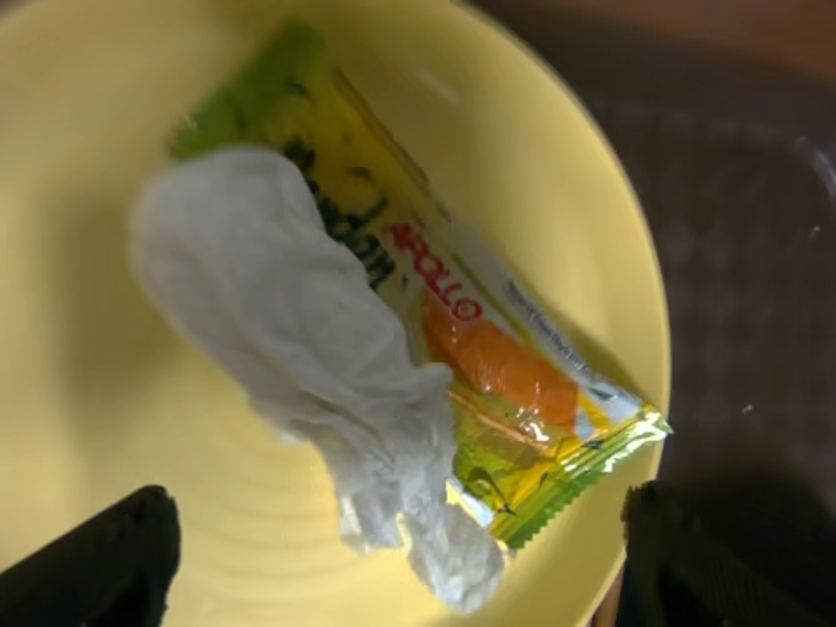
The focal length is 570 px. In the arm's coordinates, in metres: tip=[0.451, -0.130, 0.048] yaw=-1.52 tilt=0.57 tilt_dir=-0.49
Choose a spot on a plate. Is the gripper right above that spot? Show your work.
Plate: at (28, 399)
Where the gripper would land: (362, 484)
Error right in the image: about -0.067 m
Error up in the image: about 0.015 m
Image right, in the arm's axes = (cos(yaw), sin(yaw)) = (cos(-1.52), sin(-1.52)) = (0.051, -0.999)
Image up, in the arm's axes = (-sin(yaw), cos(yaw)) = (0.999, 0.051)
Move = error right * image right + error up * image up = -0.067 * (0.051, -0.999) + 0.015 * (0.999, 0.051) = (0.012, 0.068) m
Goal = tip + move = (0.451, -0.130) + (0.012, 0.068) = (0.463, -0.062) m
Length of the move = sqrt(0.012^2 + 0.068^2) = 0.069 m
Lined up (within 0.02 m)? 0.069 >= 0.02, so no
